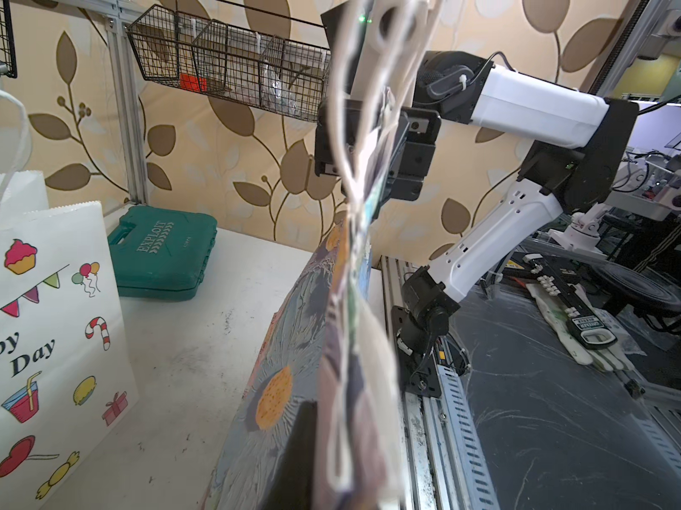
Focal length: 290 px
[request] What's the along-axis gap between the gripper tips and the white paper bag at (x=25, y=388)?
[reply] 10 cm
[request] left/right distance from the fingertips to the white paper bag at (x=25, y=388)
[reply] left 24 cm
